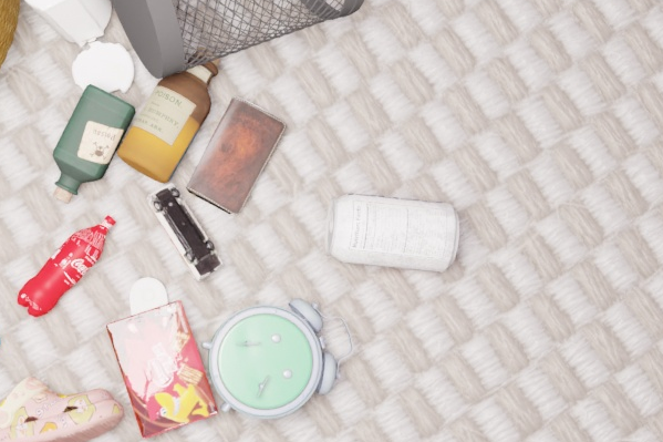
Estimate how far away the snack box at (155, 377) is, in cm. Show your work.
Edges: (141, 312), (180, 427)
True span ≈ 13.5 cm
Span in the image = sqrt((180 - 141)^2 + (427 - 312)^2) = 121 px
Focal length ≈ 1020 px
Depth = focal length * true span / span in the image = 1020 * 13.5 / 121 = 113.8 cm
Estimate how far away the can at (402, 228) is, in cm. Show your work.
Edges: (330, 227), (459, 240)
True span ≈ 14.4 cm
Span in the image = sqrt((459 - 330)^2 + (240 - 227)^2) = 130 px
Depth = focal length * true span / span in the image = 1020 * 14.4 / 130 = 113.0 cm
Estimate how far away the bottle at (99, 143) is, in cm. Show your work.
Edges: (113, 94), (61, 199)
True span ≈ 13.2 cm
Span in the image = sqrt((113 - 61)^2 + (199 - 94)^2) = 117 px
Depth = focal length * true span / span in the image = 1020 * 13.2 / 117 = 115.1 cm
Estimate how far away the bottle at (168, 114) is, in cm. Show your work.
Edges: (214, 61), (147, 176)
True span ≈ 15.1 cm
Span in the image = sqrt((214 - 147)^2 + (176 - 61)^2) = 133 px
Depth = focal length * true span / span in the image = 1020 * 15.1 / 133 = 115.8 cm
